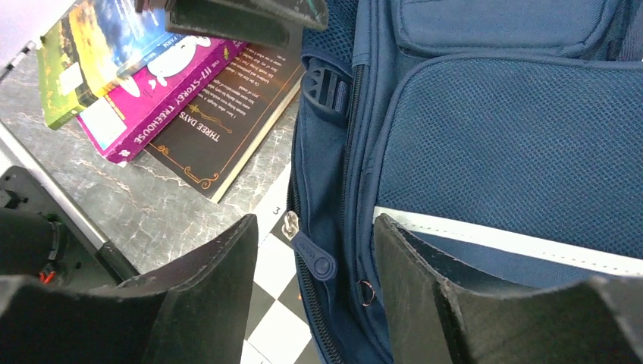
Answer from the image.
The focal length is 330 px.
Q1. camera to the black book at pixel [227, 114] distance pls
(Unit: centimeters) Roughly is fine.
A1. 29 cm

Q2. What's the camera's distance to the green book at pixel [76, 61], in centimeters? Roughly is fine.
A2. 32 cm

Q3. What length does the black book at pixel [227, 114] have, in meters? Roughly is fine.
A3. 0.17 m

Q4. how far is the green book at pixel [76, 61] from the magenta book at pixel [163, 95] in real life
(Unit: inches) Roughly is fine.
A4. 5 in

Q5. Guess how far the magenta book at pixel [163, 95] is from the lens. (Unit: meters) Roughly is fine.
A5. 0.29 m

